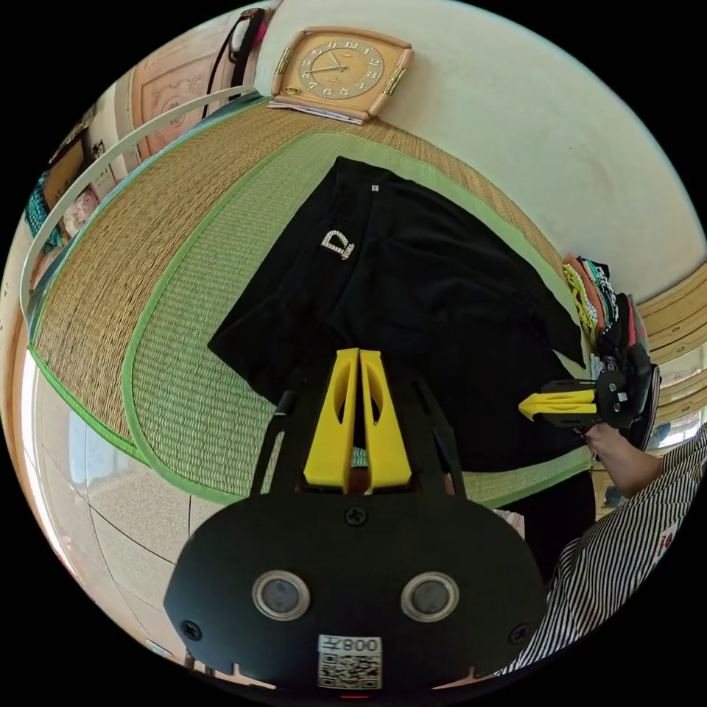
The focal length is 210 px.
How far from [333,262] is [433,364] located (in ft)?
0.530

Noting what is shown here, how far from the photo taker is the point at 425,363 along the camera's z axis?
22.4 centimetres

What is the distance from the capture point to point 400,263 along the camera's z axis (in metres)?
0.249

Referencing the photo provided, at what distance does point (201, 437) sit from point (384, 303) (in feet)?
0.745

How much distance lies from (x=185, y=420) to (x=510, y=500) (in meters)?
0.435

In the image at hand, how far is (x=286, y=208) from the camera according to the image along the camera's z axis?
0.234 m

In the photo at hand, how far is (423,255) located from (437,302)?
0.077 m

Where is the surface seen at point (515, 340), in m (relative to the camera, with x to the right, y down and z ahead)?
(0.279, -0.035, 0.303)

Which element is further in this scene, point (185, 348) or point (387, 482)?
point (185, 348)

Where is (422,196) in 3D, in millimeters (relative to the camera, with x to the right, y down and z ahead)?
(124, -315, 314)

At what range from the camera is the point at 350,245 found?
23.4cm

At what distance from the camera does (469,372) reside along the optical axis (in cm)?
24.2

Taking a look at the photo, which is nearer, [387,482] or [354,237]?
[387,482]

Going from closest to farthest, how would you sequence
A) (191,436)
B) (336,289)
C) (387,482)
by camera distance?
(387,482)
(191,436)
(336,289)

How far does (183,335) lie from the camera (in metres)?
0.159

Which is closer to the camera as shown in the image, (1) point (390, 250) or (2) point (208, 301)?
(2) point (208, 301)

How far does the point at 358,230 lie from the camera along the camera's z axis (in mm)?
244

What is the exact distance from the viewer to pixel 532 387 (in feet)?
0.971

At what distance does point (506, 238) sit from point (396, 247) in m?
0.474

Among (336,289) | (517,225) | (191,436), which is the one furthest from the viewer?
(517,225)

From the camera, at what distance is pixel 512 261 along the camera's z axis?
39.0cm

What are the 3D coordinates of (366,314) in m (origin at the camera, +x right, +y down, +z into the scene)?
(0.009, -0.049, 0.216)

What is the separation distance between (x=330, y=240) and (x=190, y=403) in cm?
23.0
